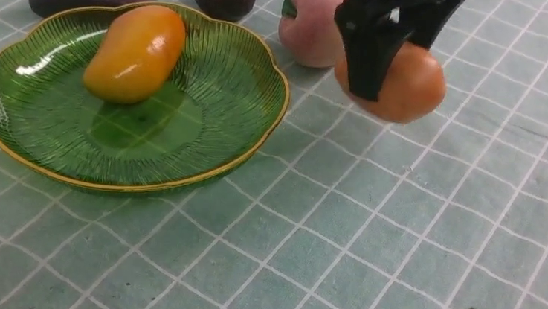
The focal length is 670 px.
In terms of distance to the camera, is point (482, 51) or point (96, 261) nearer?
point (96, 261)

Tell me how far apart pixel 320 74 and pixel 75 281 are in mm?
302

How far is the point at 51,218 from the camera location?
17.90 inches

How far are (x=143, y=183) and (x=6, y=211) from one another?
98 mm

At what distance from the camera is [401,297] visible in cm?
44.1

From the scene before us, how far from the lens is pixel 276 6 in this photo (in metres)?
0.715

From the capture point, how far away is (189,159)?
0.514 meters

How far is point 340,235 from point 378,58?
124 millimetres

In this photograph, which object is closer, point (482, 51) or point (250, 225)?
point (250, 225)

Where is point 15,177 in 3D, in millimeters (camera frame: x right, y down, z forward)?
(-189, 17, 480)

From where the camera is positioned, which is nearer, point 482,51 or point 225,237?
point 225,237

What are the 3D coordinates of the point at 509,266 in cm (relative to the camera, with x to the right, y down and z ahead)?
(16.1, 7.8, 47.1)

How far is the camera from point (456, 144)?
56.4 cm

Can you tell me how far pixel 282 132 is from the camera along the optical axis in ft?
1.812

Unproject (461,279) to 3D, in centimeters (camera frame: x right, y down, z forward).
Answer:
(12.5, 8.4, 45.7)

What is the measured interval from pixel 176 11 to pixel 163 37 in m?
0.051

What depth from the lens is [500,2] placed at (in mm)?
755

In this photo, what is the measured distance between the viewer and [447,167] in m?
0.542

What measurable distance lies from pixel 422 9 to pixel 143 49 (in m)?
0.214

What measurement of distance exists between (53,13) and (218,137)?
0.216 m

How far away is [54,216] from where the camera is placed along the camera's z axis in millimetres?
456
